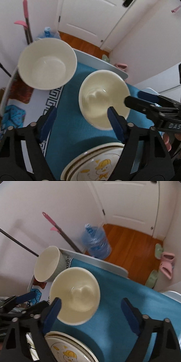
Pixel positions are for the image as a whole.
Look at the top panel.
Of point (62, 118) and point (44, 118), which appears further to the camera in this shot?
point (62, 118)

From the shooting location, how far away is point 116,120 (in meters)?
0.086

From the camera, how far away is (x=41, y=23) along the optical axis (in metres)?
0.516

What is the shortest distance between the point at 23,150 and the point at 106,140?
0.649 ft

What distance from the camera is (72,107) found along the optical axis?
0.183m

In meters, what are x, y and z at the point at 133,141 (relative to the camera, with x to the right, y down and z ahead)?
(0.037, 0.042, 0.055)

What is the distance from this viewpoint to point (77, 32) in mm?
982

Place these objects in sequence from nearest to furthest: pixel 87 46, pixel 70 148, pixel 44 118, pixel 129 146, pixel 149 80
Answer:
1. pixel 129 146
2. pixel 44 118
3. pixel 70 148
4. pixel 149 80
5. pixel 87 46

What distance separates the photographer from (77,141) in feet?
0.528

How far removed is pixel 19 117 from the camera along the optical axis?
5.08 inches

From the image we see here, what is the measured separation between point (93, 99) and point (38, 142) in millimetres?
157

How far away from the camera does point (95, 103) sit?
200mm

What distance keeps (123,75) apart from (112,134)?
174 mm

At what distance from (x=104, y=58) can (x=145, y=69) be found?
0.768 m

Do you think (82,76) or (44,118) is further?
(82,76)

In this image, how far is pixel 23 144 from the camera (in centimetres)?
10.9

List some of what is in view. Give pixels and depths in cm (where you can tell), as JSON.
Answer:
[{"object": "white bowl", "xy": [46, 64]}, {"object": "cream bowl", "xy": [103, 100], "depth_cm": 20.6}]

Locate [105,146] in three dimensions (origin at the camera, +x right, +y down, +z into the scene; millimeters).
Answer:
(33, 111, 144)
